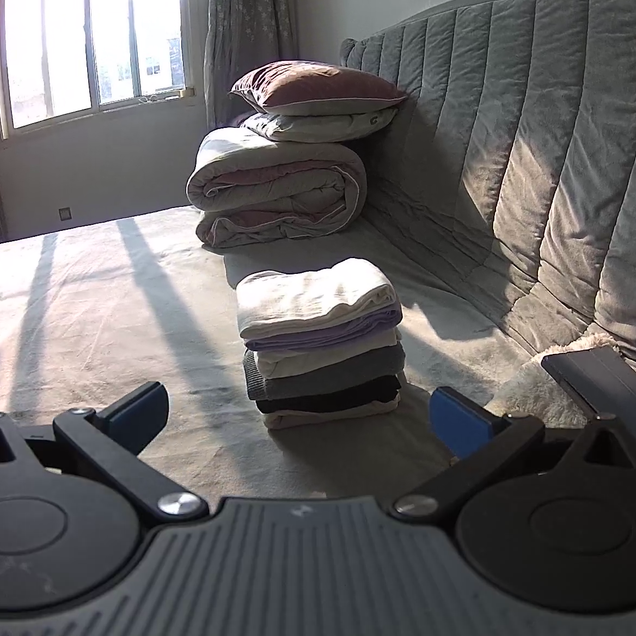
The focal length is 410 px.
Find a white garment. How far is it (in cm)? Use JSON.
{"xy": [275, 303], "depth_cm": 46.4}
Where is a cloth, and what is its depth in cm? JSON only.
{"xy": [257, 189], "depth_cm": 109.9}
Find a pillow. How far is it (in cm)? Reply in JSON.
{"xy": [282, 86], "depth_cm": 98.6}
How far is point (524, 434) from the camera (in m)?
0.07
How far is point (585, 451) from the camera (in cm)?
6.1
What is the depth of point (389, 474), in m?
0.43
